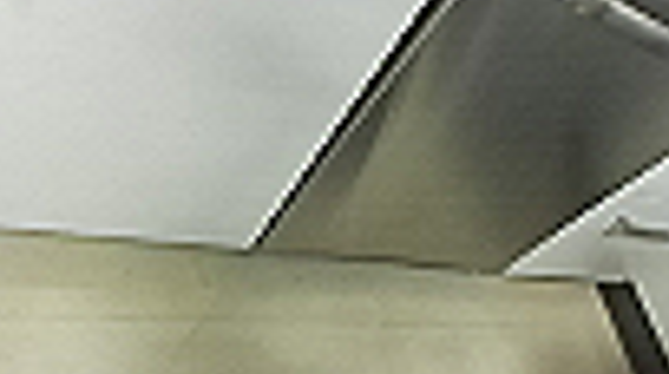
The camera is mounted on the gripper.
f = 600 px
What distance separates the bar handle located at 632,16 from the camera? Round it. 70 cm
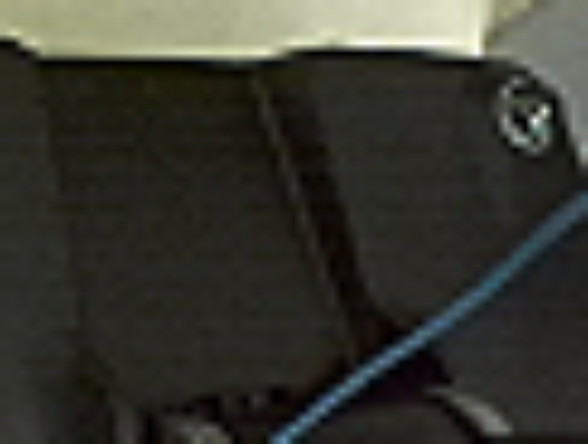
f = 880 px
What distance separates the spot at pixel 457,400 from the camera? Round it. 47 cm
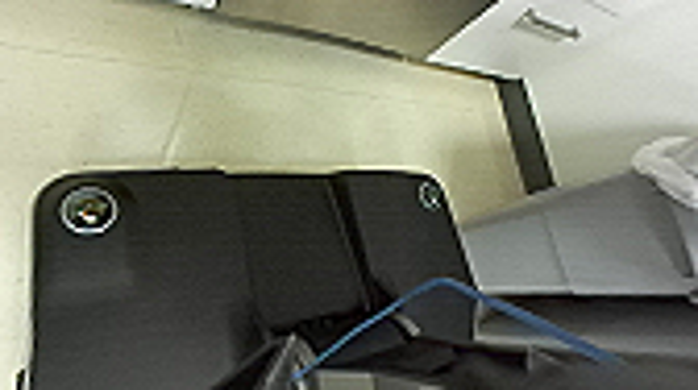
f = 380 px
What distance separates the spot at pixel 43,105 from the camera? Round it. 69 cm
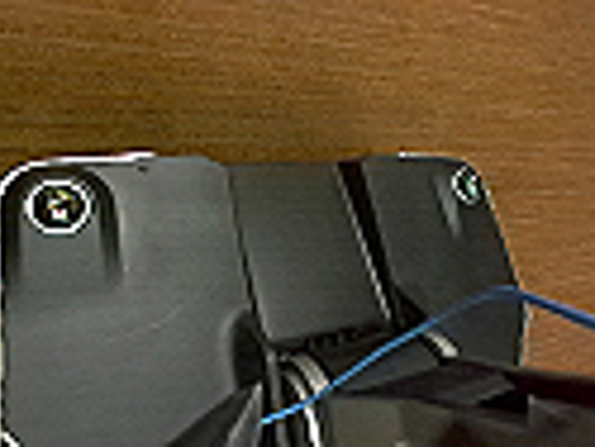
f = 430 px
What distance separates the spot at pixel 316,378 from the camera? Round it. 40 cm
